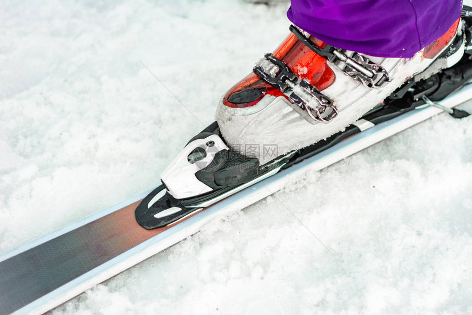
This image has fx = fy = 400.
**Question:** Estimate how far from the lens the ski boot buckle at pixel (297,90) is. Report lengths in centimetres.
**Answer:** 43.0

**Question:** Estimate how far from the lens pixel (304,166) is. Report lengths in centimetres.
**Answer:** 56.5

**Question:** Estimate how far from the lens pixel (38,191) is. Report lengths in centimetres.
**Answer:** 59.8

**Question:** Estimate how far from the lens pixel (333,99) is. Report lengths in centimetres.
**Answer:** 44.1

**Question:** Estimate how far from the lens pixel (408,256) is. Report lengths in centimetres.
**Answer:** 52.2

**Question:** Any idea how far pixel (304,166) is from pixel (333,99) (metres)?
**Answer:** 0.146

